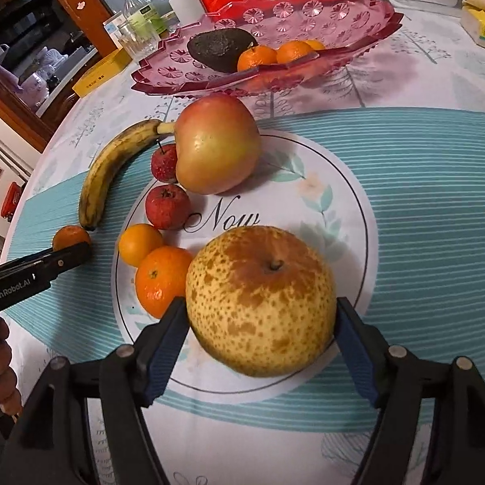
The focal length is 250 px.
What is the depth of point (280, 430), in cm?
10.7
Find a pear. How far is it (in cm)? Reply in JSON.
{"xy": [261, 301], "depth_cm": 8.2}
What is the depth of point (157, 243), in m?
0.159
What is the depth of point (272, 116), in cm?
20.1
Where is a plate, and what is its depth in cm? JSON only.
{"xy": [341, 207], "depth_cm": 15.0}
